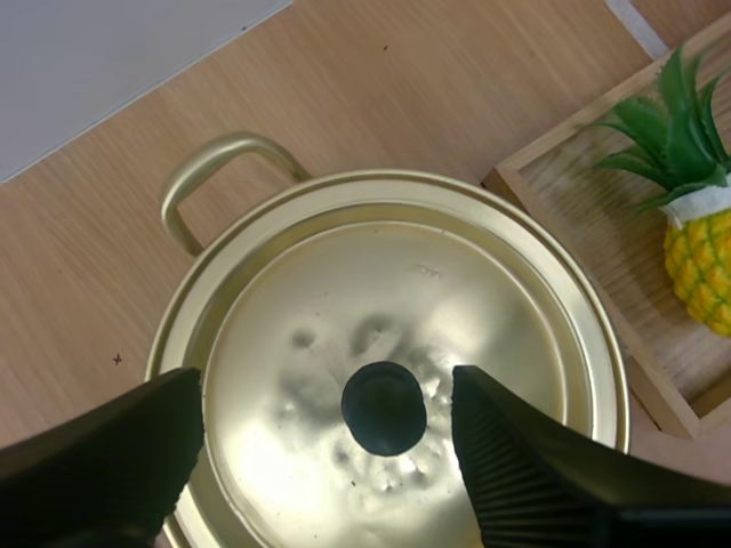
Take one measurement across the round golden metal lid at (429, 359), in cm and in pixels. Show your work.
True span ~ 16.8 cm
Edge pixels: (151, 359), (619, 359)
Span in the image = 619 - 151 = 468 px
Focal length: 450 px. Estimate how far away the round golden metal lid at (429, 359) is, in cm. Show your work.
Depth = focal length * true span / span in the image = 450 * 16.8 / 468 = 16.2 cm
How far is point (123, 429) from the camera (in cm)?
8.1
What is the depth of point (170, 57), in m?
0.240
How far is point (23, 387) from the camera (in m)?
0.229
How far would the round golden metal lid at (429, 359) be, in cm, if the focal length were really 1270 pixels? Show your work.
Depth = focal length * true span / span in the image = 1270 * 16.8 / 468 = 45.6 cm
